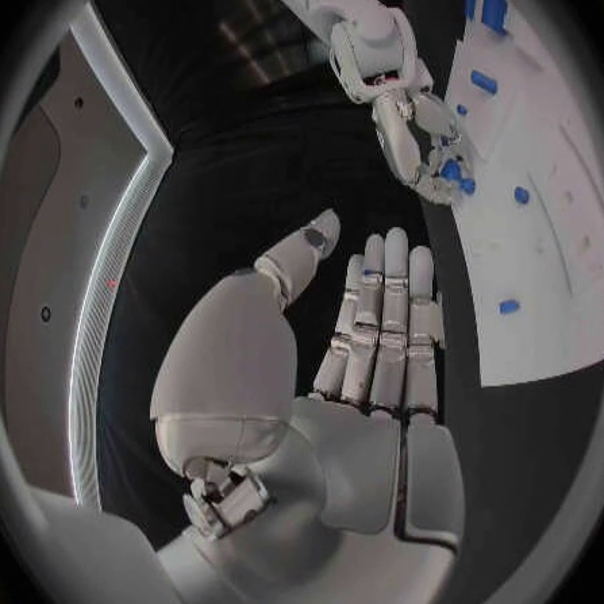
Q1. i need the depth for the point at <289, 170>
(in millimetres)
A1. 824 mm

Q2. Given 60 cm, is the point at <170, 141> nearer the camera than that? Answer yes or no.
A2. No

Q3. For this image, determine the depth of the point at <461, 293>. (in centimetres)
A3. 26.1 cm

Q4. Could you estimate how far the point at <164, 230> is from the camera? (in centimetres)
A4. 87.0 cm

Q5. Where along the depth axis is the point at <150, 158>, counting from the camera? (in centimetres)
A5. 99.2 cm

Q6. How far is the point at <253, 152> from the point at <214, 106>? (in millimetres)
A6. 607 mm

